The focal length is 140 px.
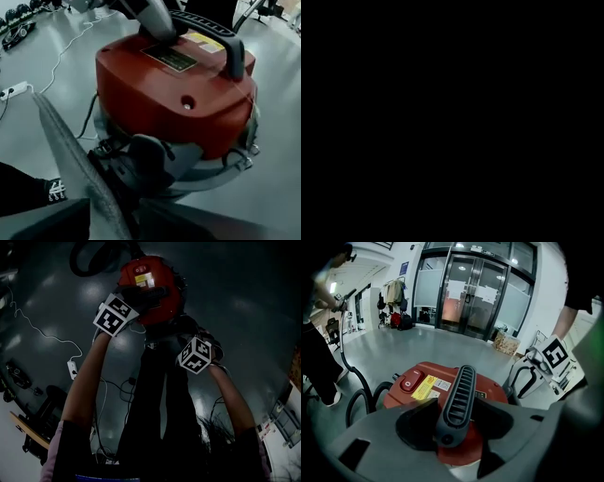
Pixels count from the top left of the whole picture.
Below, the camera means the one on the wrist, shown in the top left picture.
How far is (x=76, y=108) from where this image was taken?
0.671 meters

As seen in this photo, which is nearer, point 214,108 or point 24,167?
point 214,108

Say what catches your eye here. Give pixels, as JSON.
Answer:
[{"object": "dark fitting", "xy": [142, 162]}, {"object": "grey dust bag", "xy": [87, 184]}]

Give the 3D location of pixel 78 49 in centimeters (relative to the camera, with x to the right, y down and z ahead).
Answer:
(-57.5, -61.9, 103.6)

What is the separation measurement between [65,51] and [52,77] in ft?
1.230

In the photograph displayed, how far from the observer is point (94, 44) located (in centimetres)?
107.9

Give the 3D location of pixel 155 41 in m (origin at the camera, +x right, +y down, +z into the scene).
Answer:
(0.011, -0.109, 0.190)

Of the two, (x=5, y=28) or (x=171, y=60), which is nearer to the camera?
(x=171, y=60)

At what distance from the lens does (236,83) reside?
15.1cm

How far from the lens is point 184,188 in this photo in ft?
0.617

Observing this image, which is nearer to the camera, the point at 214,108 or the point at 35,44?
the point at 214,108

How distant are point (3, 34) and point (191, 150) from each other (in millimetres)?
4082

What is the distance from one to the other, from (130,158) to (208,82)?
0.108m

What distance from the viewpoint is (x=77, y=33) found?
126.8 centimetres

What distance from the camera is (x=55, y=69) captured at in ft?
2.871

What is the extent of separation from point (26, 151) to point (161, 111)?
72.4 centimetres

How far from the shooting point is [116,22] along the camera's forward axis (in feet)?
4.600

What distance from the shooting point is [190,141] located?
0.142 meters
